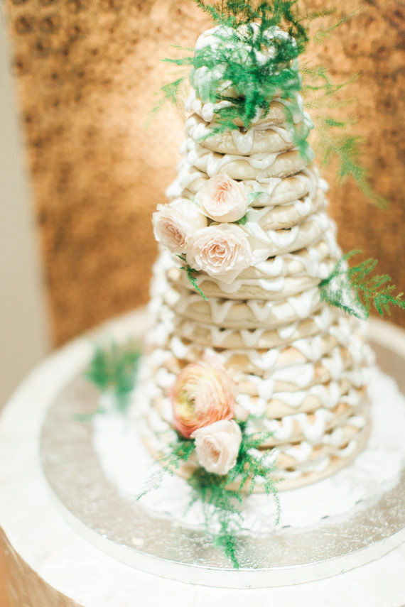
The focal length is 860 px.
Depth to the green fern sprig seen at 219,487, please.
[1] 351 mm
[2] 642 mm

2

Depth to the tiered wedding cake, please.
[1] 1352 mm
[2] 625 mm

2

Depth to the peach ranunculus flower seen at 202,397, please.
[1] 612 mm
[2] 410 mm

1

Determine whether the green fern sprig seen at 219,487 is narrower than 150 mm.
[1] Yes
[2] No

1

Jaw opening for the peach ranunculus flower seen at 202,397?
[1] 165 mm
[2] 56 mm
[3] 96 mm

2

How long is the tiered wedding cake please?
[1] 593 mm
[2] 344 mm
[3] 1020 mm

2

